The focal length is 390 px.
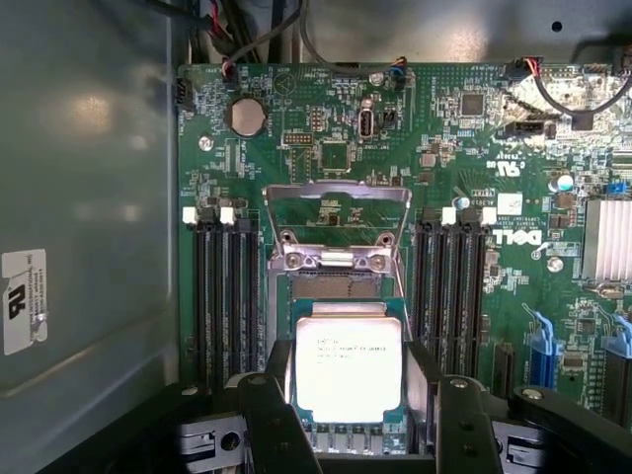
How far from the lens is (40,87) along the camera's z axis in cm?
12.0

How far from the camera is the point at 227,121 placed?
0.690ft

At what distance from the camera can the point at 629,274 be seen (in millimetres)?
198

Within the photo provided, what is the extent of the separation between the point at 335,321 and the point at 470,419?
6.5cm

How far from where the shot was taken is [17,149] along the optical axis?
0.11 metres

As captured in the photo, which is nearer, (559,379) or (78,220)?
(78,220)

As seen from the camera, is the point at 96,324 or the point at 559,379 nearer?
the point at 96,324

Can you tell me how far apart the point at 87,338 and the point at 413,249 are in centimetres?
16.0

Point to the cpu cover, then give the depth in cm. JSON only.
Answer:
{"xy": [338, 225], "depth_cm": 21.7}

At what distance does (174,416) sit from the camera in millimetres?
92

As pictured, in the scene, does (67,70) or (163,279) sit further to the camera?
(163,279)

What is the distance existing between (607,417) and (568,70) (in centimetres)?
19.0

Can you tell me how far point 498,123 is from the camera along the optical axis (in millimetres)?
207

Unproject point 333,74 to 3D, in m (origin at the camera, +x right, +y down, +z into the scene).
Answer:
(0.010, -0.091, 0.211)

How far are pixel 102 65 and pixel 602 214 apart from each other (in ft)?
0.79

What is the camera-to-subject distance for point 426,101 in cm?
20.8

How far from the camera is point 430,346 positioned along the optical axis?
21.6 centimetres

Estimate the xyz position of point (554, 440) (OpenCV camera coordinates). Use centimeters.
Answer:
(5.6, 4.7, 9.1)
